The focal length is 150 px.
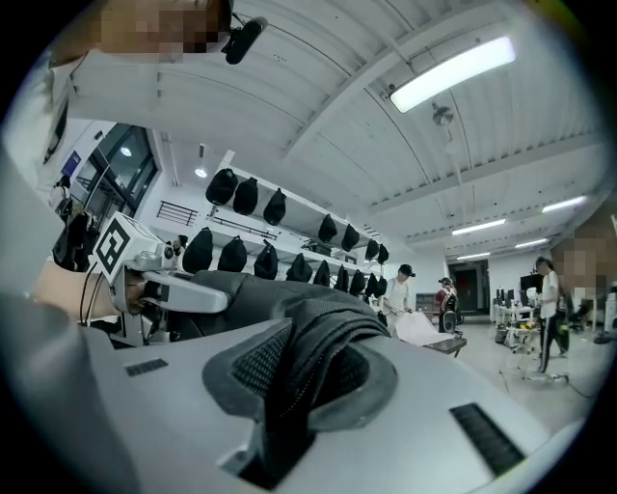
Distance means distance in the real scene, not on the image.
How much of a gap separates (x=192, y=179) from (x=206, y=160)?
5.577 ft

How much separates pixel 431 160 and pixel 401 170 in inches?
18.05

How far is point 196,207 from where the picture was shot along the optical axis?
5.239m

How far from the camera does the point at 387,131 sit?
4.260 feet

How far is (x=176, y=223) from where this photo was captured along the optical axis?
4.780m

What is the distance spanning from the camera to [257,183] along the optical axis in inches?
37.50

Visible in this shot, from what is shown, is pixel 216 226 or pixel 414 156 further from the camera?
pixel 414 156

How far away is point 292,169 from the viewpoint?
212.5 centimetres

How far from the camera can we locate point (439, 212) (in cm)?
245.6

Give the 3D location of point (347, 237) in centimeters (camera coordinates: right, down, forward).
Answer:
(39.2, -10.2, 135.9)

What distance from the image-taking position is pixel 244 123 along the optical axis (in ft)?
4.527

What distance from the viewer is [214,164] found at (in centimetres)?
411.3

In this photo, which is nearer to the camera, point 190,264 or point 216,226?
point 190,264

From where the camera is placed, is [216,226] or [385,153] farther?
[385,153]

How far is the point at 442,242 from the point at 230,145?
587.2 centimetres

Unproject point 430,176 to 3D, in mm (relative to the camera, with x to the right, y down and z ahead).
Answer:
(1919, -1122, 1709)

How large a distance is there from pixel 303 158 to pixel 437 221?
3.351 m
